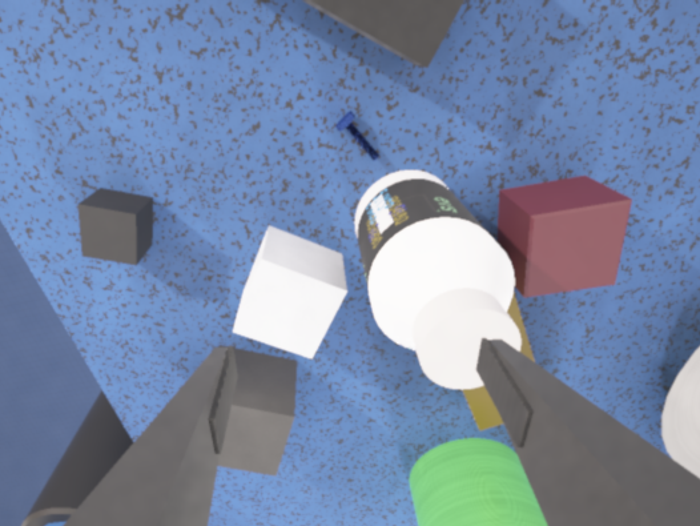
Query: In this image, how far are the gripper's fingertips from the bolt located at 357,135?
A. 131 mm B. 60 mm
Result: A
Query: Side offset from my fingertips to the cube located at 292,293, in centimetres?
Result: 1.9 cm left.
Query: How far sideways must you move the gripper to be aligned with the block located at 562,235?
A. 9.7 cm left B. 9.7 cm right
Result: B
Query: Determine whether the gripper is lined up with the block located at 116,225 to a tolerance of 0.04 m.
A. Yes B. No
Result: B
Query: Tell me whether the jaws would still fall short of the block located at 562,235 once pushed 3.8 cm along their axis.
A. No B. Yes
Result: B
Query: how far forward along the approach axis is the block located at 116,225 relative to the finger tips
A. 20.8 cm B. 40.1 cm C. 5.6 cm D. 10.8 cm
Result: D
